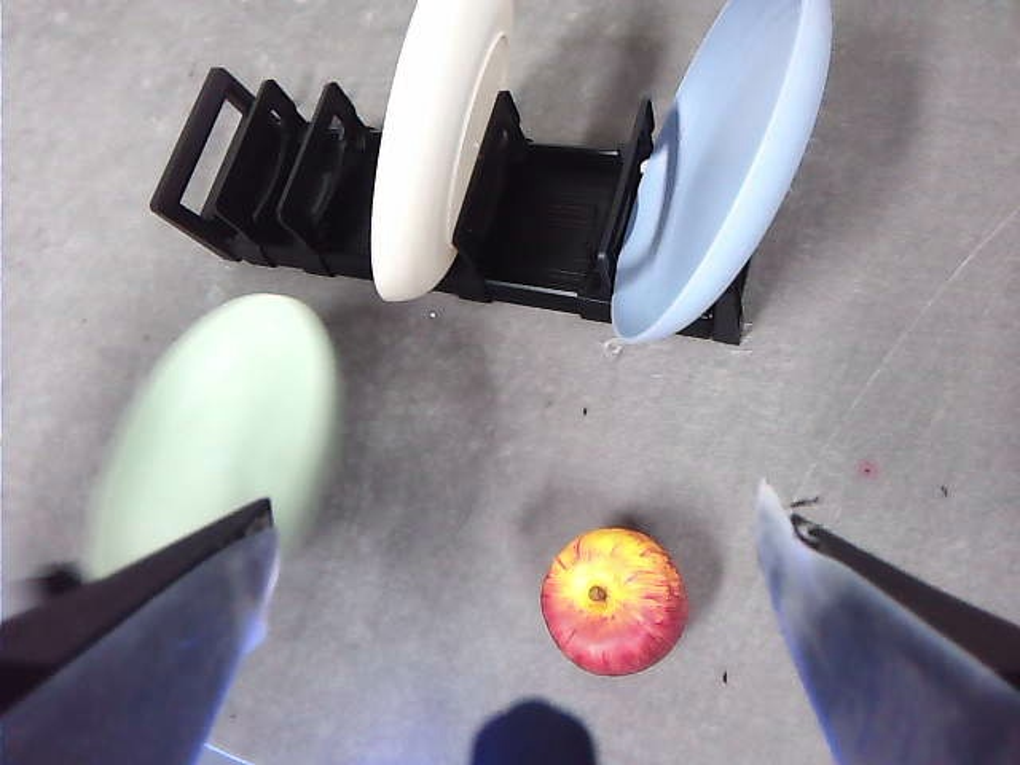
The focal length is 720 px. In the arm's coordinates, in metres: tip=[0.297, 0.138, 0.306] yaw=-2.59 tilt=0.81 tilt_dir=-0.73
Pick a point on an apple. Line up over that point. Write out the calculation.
Apple: pixel (614, 596)
Spot straight below the gripper: (656, 616)
Gap right in the image ≈ -0.019 m
Gap up in the image ≈ 0.008 m
Image right, in the arm's axes = (cos(yaw), sin(yaw)) = (cos(-2.59), sin(-2.59)) = (-0.852, -0.524)
Image up, in the arm's axes = (-sin(yaw), cos(yaw)) = (0.524, -0.852)
Move = gap right × image right + gap up × image up = -0.019 × (-0.852, -0.524) + 0.008 × (0.524, -0.852) = (0.020, 0.003) m
Goal = tip + move = (0.297, 0.138) + (0.020, 0.003) = (0.317, 0.141) m
Length of the move = √(0.020² + 0.003²) = 0.02022 m
Lined up already (within 0.02 m)? 0.02022 ≥ 0.02, so no
